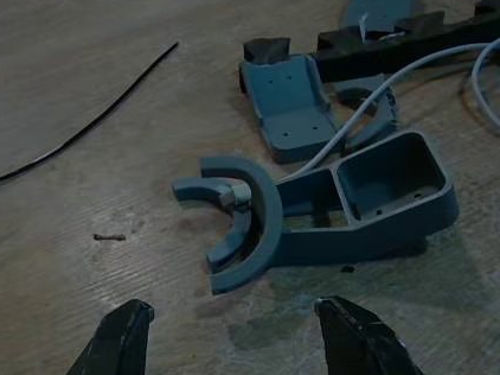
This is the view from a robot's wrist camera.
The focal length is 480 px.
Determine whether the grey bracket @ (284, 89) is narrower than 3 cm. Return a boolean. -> false
